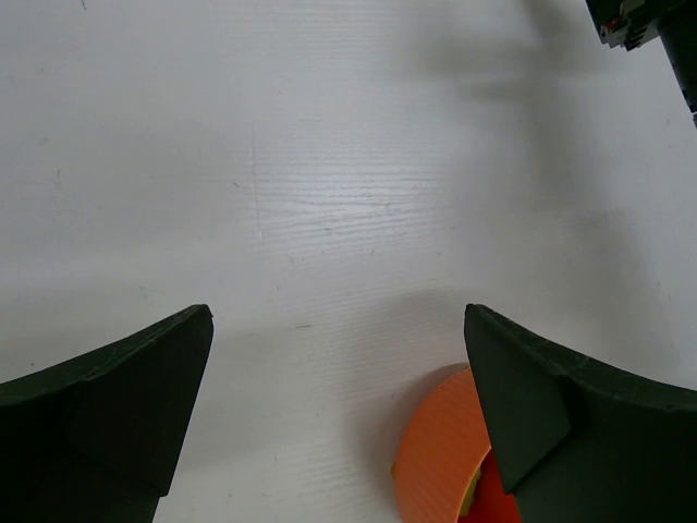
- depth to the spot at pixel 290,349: 0.27 m.
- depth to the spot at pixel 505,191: 0.32 m.
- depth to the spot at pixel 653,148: 0.37 m.
